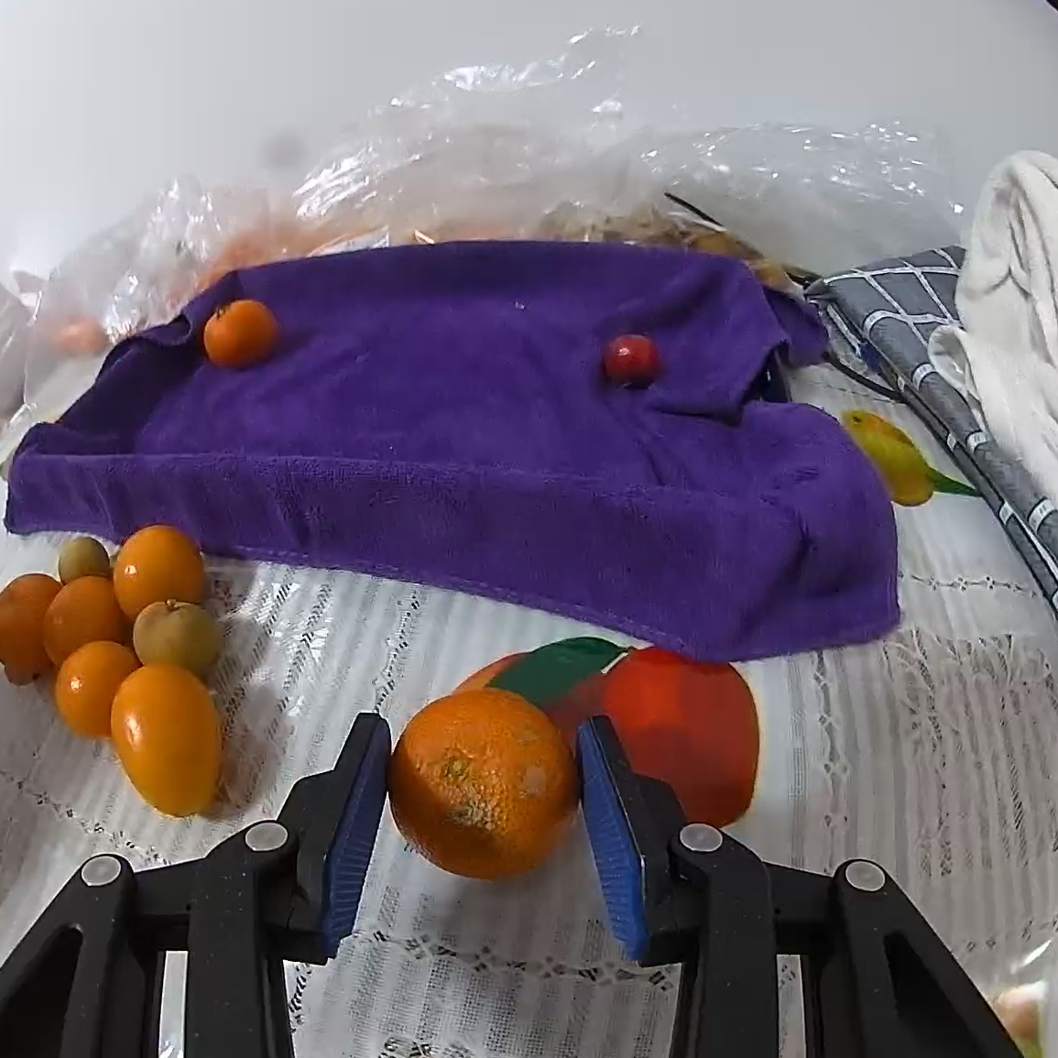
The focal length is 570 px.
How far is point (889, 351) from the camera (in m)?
0.20
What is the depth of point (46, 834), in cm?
12.7
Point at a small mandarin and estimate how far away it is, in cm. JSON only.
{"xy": [238, 332], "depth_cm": 25.9}
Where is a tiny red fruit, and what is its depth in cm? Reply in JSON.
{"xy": [630, 357], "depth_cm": 20.7}
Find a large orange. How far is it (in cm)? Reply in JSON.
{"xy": [481, 796], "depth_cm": 9.7}
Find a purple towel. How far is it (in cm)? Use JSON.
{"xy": [474, 441], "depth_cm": 20.6}
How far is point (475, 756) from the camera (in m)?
0.10
